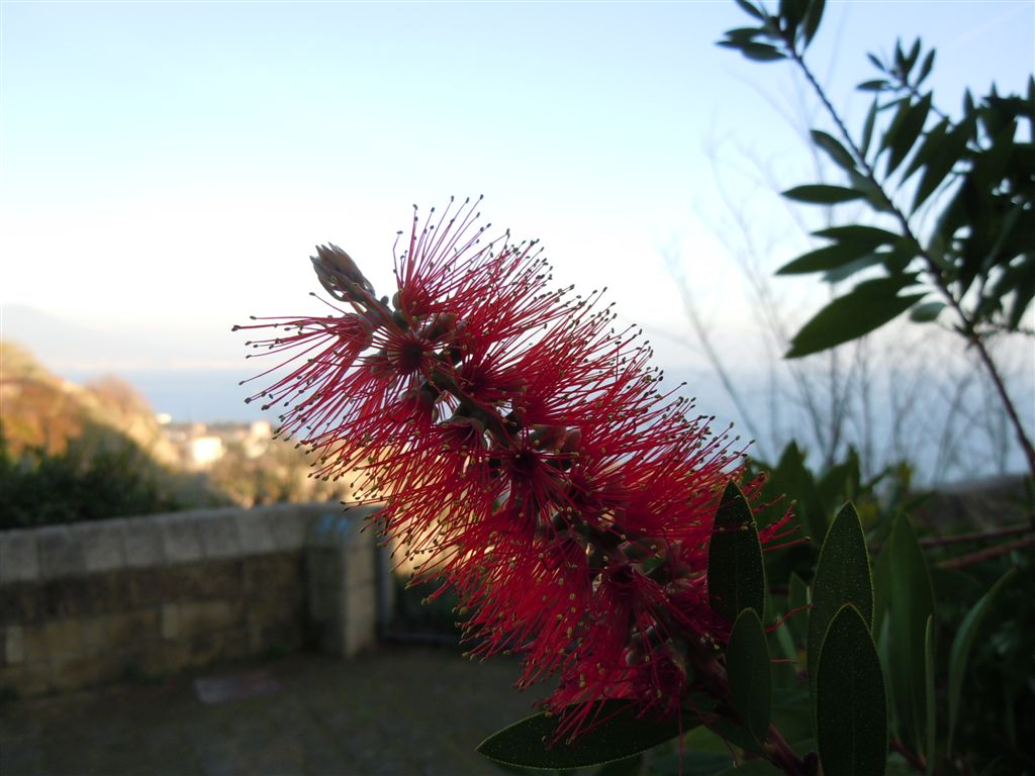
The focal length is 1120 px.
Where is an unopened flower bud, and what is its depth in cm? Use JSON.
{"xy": [341, 274], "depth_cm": 24.1}
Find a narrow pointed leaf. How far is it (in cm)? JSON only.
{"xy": [909, 628], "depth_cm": 29.6}
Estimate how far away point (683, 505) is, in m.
0.250
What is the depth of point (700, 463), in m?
0.255
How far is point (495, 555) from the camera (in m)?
0.249
